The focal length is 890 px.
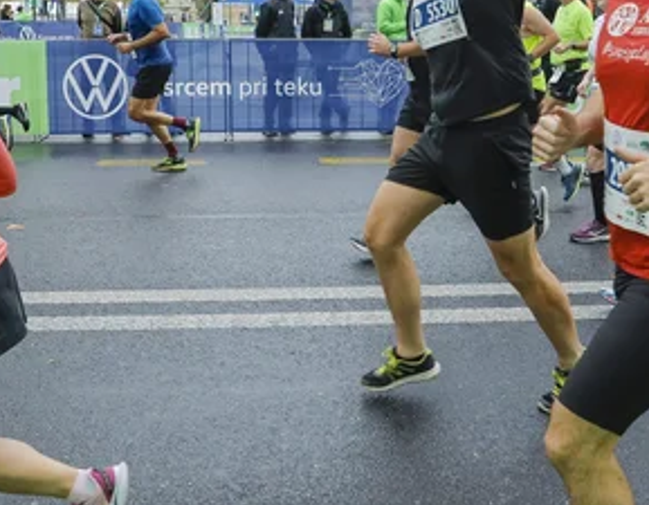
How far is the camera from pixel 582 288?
517 cm

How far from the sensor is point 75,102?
1141 cm

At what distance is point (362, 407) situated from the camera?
3.64 m

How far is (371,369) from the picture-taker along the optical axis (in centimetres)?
402

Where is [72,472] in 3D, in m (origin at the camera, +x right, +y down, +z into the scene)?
(-0.68, 0.60, 2.56)

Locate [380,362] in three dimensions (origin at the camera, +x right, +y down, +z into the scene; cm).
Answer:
(26, 49, 409)

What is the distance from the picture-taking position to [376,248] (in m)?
3.61

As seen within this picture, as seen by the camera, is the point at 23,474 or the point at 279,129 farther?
the point at 279,129

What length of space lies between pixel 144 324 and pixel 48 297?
751 mm

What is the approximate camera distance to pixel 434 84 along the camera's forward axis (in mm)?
3390

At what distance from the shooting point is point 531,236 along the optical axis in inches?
130

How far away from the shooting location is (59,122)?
37.6 feet

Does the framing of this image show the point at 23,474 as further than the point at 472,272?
No

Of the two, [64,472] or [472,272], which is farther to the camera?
[472,272]

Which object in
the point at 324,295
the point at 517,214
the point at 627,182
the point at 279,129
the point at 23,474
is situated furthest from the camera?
the point at 279,129

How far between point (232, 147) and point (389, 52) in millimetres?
5791

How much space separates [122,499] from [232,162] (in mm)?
7180

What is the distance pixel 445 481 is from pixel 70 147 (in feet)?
28.5

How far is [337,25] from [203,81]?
2.27 metres

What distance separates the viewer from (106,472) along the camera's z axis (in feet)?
8.63

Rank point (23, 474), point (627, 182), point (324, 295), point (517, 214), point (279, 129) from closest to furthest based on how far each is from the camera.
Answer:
point (627, 182) → point (23, 474) → point (517, 214) → point (324, 295) → point (279, 129)

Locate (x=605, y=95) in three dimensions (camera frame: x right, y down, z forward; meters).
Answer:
(0.69, -0.38, 2.12)

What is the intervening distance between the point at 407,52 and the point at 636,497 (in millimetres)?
3113
